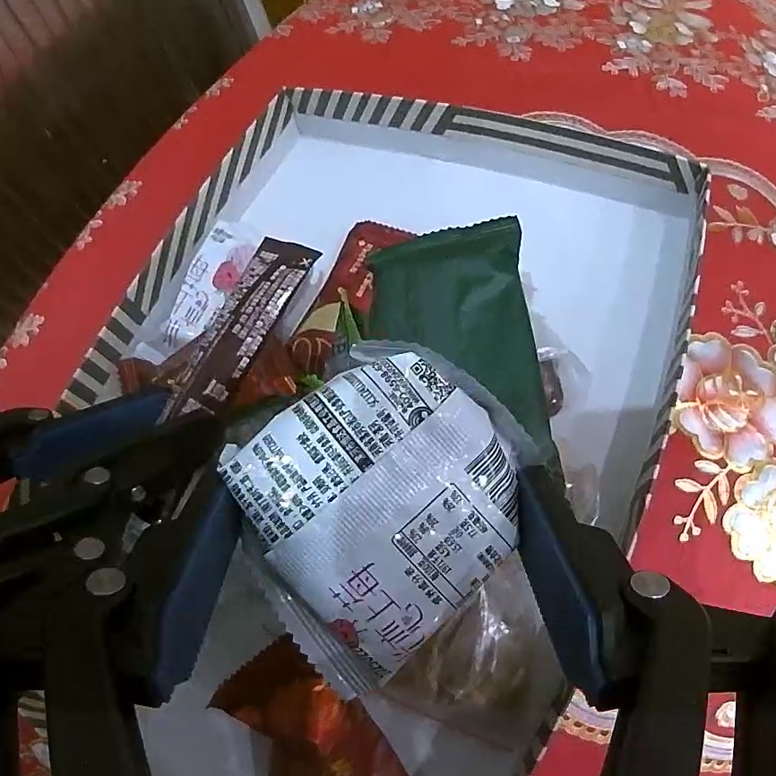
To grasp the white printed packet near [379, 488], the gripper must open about 5 centimeters.
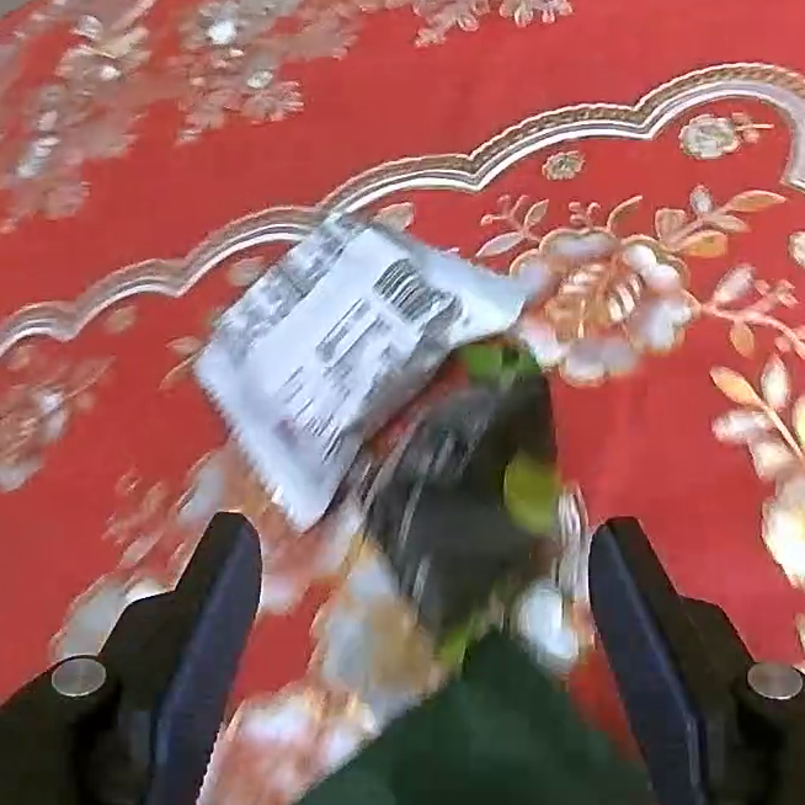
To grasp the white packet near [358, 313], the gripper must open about 7 centimeters.
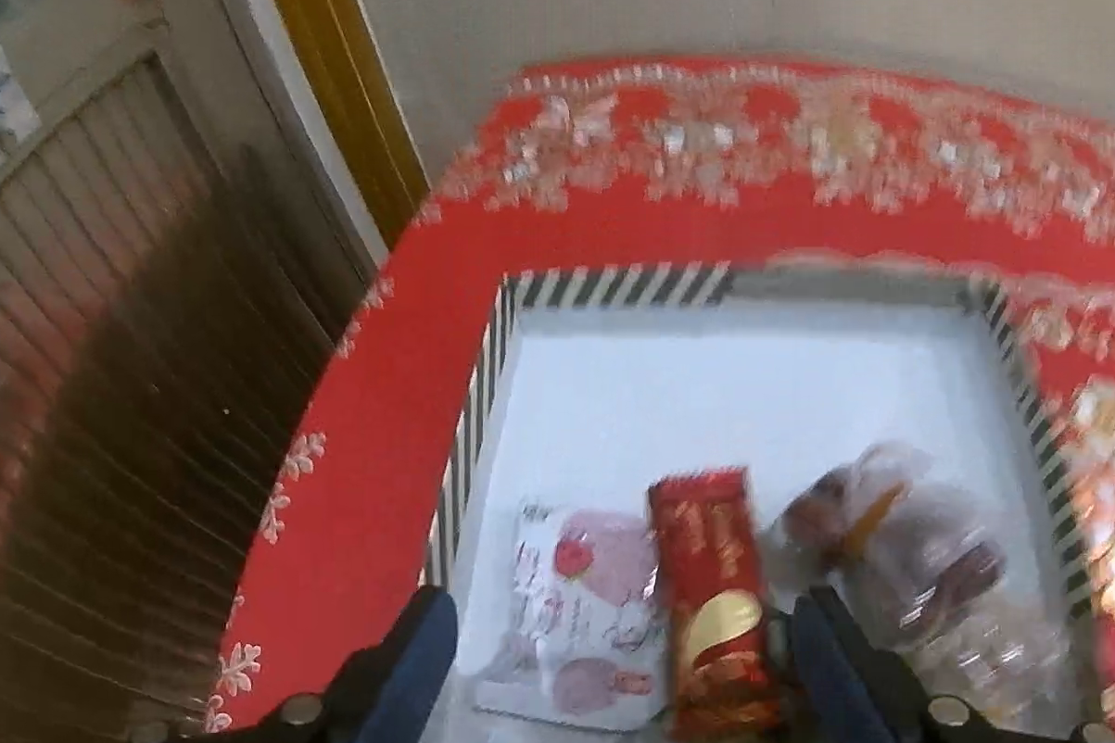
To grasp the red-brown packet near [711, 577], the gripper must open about 3 centimeters.
